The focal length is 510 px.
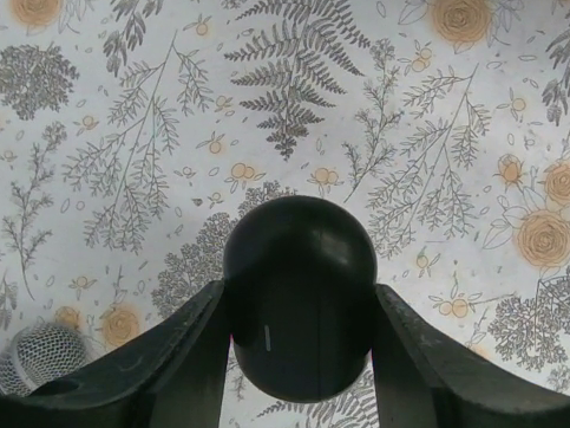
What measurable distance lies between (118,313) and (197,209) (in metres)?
0.094

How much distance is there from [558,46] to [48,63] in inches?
14.70

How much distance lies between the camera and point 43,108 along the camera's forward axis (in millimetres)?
383

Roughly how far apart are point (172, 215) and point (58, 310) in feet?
0.354

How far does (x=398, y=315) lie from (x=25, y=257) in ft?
1.120

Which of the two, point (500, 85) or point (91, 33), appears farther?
point (91, 33)

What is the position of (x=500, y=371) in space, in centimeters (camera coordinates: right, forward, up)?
(3.5, 7.9, -2.5)

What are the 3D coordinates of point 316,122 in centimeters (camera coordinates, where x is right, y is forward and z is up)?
(2.3, 36.7, 6.6)

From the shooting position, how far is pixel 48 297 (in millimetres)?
373

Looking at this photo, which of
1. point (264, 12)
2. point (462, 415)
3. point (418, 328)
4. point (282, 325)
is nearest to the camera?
point (462, 415)

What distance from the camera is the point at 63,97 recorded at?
0.383 metres

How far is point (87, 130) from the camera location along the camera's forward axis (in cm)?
37.9

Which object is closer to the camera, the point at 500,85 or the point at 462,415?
the point at 462,415

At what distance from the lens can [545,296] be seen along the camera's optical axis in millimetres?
347

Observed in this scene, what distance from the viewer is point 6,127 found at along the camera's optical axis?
38.4 centimetres

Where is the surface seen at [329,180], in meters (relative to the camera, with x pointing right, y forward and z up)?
(0.032, 0.364, 0.024)

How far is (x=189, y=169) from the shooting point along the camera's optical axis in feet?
1.220

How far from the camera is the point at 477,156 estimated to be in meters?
0.357

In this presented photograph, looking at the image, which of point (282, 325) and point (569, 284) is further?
point (569, 284)

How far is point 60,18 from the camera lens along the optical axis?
0.387m

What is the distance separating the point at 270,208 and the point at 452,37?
29.7cm

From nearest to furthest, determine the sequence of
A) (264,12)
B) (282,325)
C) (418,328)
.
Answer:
1. (418,328)
2. (282,325)
3. (264,12)

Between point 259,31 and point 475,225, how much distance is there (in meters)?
0.210
